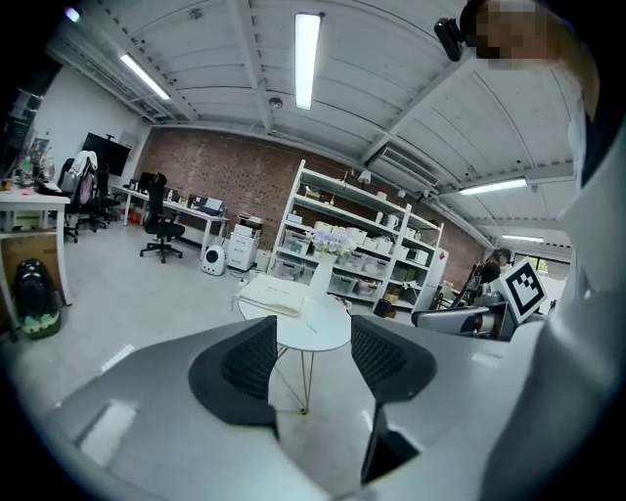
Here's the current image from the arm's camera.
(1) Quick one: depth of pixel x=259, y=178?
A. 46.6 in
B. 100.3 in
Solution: B
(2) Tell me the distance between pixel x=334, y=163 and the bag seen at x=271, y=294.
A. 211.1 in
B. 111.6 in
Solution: B
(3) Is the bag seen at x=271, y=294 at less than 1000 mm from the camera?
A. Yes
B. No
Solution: A
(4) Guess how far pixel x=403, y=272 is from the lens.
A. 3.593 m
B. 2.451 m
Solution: B
